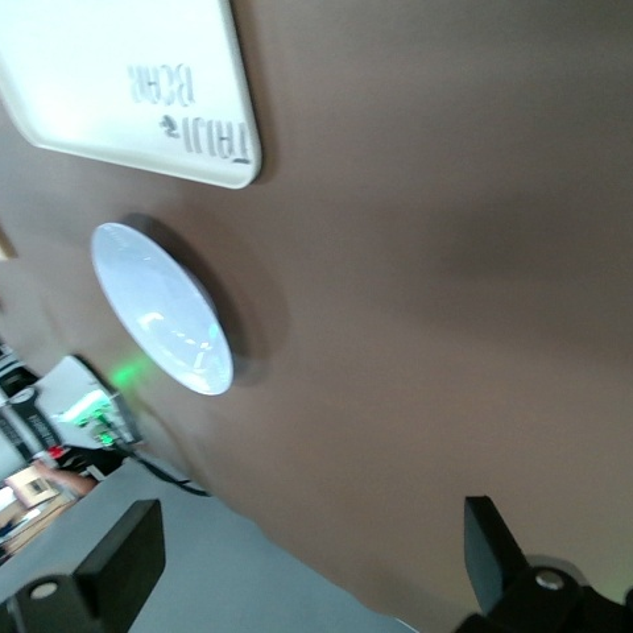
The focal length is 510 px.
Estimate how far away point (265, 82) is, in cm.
32.9
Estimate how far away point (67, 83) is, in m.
0.469
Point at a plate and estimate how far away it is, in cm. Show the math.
Location: (162, 306)
Edges: (93, 233), (231, 382)
Size in pixels = √((231 − 93)² + (382 − 233)²) = 203 px
Actual size ≈ 21.7 cm
Depth = focal length × actual size / size in pixels = 510 × 21.7 / 203 = 54.5 cm
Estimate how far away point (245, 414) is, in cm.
65.0
